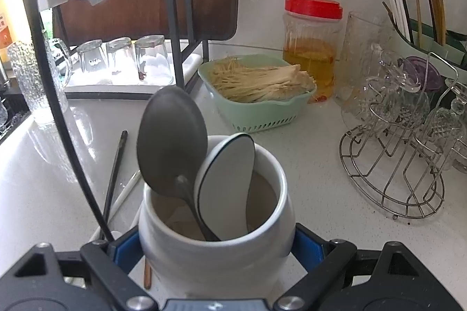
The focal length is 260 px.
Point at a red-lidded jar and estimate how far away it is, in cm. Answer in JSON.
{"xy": [311, 19], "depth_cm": 30.4}
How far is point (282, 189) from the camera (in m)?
0.107
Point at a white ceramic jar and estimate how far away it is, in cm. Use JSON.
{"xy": [240, 268], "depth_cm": 9.4}
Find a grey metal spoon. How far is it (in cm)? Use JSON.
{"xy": [172, 129], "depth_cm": 9.2}
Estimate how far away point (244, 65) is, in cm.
36.7
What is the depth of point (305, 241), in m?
0.106
